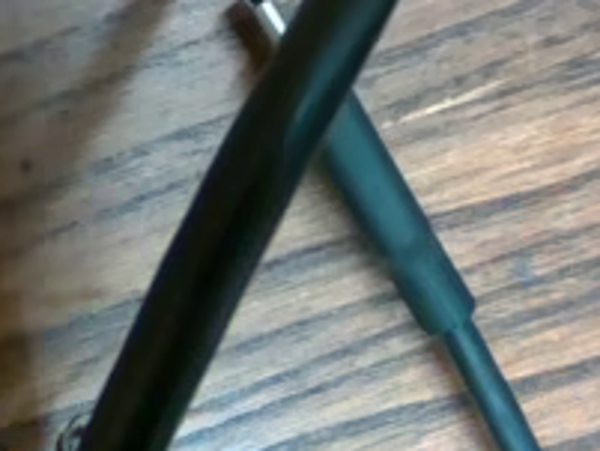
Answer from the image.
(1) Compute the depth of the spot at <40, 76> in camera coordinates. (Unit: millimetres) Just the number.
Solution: 96
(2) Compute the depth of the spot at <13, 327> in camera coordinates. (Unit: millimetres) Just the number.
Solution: 100
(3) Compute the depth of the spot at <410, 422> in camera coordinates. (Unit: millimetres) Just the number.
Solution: 122
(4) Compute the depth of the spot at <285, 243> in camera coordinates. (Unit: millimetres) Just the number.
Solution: 111
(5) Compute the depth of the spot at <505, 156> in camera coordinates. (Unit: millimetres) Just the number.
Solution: 119
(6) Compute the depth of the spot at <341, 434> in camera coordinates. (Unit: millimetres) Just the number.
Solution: 118
